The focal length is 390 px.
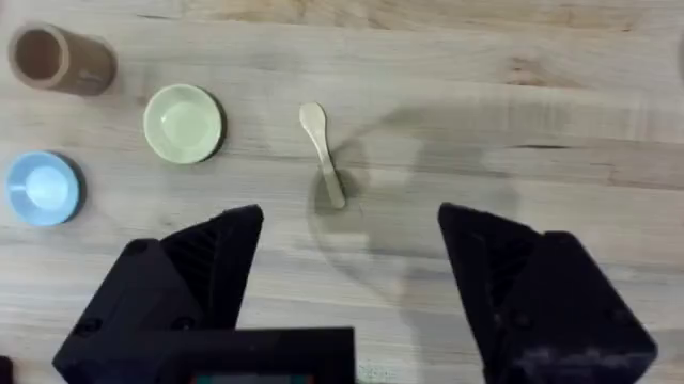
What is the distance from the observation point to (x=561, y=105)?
0.381 meters

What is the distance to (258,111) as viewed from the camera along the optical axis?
396 millimetres

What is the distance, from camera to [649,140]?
0.380 m

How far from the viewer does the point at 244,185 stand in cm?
40.6

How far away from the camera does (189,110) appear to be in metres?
0.396

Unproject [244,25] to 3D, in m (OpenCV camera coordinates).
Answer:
(-0.101, -0.161, 0.387)

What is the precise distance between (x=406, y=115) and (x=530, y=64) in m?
0.128

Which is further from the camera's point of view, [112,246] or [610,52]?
[112,246]

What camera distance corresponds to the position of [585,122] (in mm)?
381

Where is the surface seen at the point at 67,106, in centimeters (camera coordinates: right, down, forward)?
(-29.0, -8.4, 40.6)

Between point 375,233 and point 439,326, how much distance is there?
4.78 inches

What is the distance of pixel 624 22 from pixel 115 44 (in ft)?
1.635

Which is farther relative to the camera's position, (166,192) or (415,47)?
(166,192)

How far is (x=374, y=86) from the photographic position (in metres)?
0.387

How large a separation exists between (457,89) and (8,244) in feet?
1.663

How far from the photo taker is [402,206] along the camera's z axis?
399mm

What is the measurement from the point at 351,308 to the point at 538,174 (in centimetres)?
23.5

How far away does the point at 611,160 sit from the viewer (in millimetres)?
384

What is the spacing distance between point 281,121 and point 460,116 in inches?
7.02

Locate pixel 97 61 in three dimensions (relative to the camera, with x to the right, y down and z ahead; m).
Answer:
(-0.239, -0.121, 0.374)
